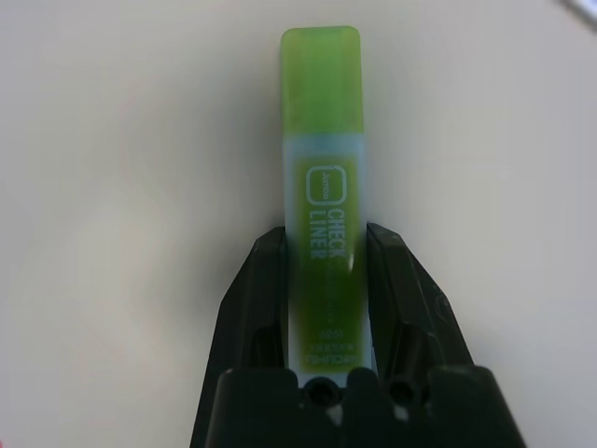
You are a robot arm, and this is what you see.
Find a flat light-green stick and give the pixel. <323, 197>
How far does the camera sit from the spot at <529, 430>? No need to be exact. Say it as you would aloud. Twelve centimetres
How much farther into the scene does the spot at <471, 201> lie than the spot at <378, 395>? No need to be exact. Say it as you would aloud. Six centimetres
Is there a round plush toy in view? Nope
